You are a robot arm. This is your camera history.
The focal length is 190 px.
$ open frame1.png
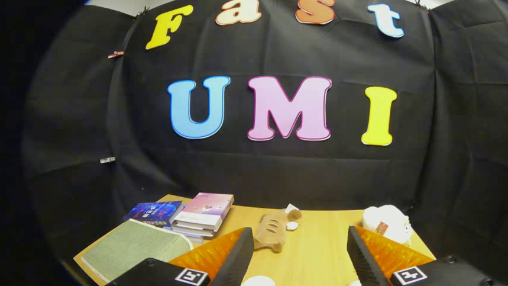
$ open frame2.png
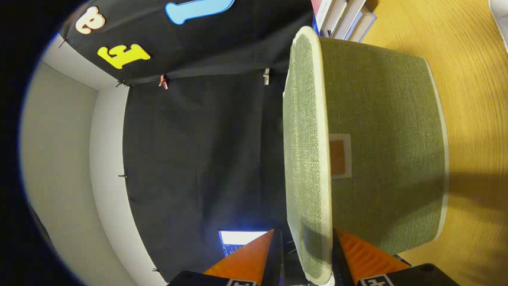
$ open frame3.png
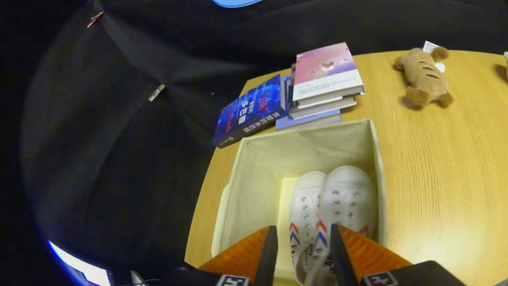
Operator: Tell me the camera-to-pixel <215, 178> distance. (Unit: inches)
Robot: 22.3
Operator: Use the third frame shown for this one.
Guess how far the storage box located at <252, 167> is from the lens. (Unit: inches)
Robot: 12.3
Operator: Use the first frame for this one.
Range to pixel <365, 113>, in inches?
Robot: 30.2
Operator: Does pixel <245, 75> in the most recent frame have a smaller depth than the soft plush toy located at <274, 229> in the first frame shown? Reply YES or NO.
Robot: NO
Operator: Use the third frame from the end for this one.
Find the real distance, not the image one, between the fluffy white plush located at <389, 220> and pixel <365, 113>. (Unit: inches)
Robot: 22.3
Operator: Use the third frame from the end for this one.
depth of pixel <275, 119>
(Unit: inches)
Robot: 33.3
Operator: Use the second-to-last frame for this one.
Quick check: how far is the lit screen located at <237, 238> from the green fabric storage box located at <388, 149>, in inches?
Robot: 39.9
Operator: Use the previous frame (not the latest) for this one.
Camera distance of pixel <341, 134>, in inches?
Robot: 5.9
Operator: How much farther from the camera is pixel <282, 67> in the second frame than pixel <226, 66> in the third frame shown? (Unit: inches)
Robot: 8.6
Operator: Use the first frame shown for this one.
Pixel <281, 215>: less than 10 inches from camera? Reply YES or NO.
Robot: NO
